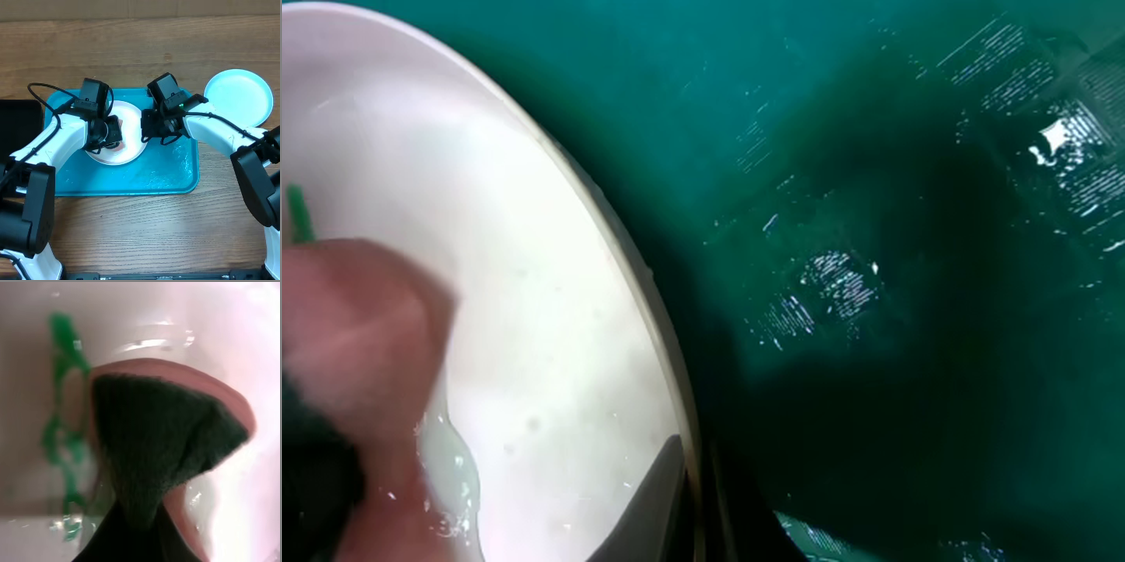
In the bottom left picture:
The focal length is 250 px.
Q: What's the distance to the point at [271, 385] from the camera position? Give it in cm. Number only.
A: 10.6
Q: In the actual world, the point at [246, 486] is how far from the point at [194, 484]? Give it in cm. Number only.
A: 2.7
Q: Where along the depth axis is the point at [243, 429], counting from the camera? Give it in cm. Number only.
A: 10.8
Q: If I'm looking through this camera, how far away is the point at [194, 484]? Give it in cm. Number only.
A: 10.8
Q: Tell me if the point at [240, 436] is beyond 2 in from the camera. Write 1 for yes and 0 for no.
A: 1
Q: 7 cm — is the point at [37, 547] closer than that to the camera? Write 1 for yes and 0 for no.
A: 0
